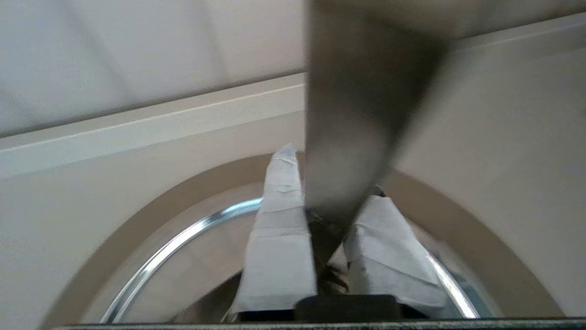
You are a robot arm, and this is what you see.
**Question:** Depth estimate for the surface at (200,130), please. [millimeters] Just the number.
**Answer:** 262

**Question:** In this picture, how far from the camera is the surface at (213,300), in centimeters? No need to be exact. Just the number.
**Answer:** 18

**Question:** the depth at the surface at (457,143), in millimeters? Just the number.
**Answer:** 243

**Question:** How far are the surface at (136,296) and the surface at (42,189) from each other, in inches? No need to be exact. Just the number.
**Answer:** 5

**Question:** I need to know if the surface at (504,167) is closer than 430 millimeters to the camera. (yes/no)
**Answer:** yes

